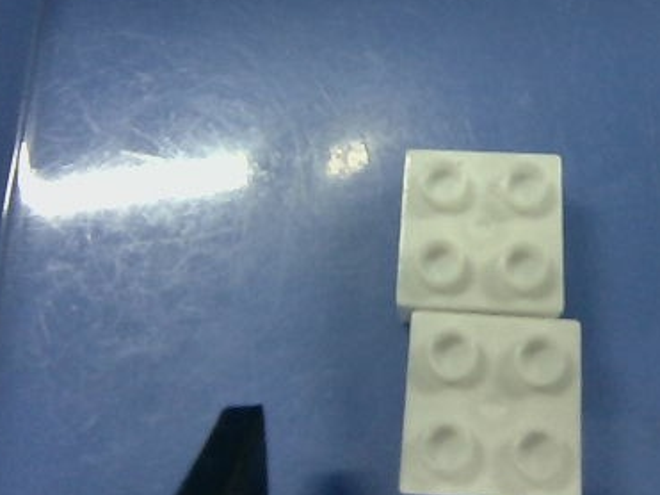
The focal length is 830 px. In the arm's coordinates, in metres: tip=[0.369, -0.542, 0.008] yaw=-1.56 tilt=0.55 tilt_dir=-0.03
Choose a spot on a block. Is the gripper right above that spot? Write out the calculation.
Block: at (493, 383)
Where the gripper would land: (493, 428)
Gap right in the picture ≈ -0.001 m
Gap up in the picture ≈ 0.007 m
Picture right, in the arm's axes = (cos(yaw), sin(yaw)) = (cos(-1.56), sin(-1.56)) = (0.011, -1.000)
Picture up, in the arm's axes = (-sin(yaw), cos(yaw)) = (1.000, 0.011)
Move = gap right × picture right + gap up × picture up = -0.001 × (0.011, -1.000) + 0.007 × (1.000, 0.011) = (0.007, 0.001) m
Target = tip + move = (0.369, -0.542) + (0.007, 0.001) = (0.376, -0.541) m
Length of the move = √(0.007² + 0.001²) = 0.007 m
Lined up (within 0.02 m)? 0.007 < 0.02, so yes
